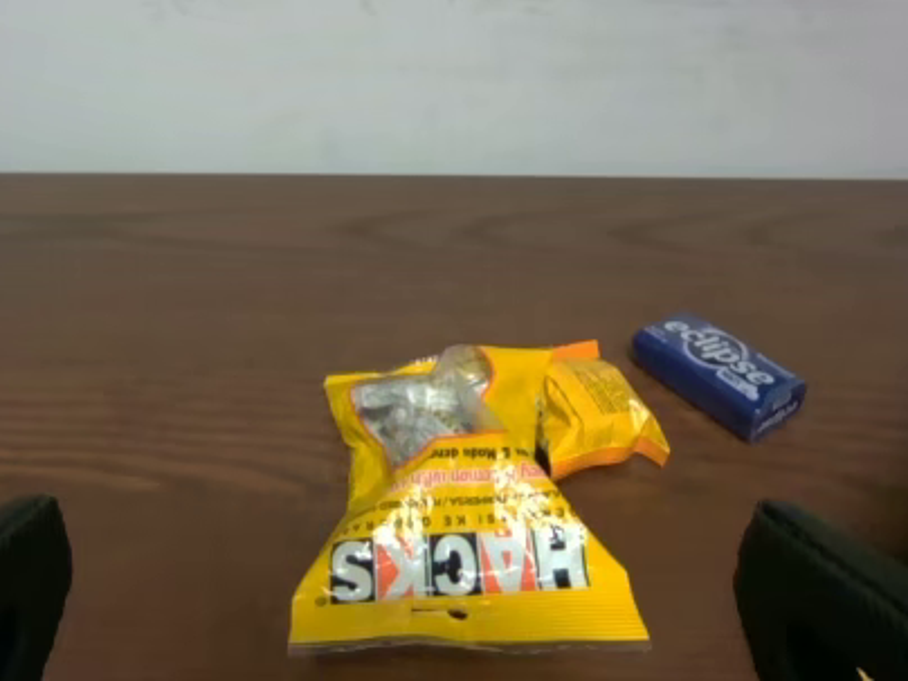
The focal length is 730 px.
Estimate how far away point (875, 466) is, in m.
0.331
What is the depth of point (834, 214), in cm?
55.1
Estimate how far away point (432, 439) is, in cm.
28.6
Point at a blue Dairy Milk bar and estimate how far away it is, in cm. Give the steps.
Position in the image: (693, 356)
Endpoints: (649, 327), (785, 418)
Size in the image = √((785 - 649)² + (418 - 327)²) = 164 px
Physical size ≈ 7.6 cm
Distance from the camera = focal length × physical size / size in the image = 730 × 7.6 / 164 = 33.8 cm
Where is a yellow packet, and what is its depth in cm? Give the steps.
Position in the image: (598, 421)
Endpoints: (539, 421), (646, 407)
Size in the image = √((646 - 539)² + (421 - 407)²) = 108 px
Physical size ≈ 4.9 cm
Distance from the camera = focal length × physical size / size in the image = 730 × 4.9 / 108 = 33.1 cm
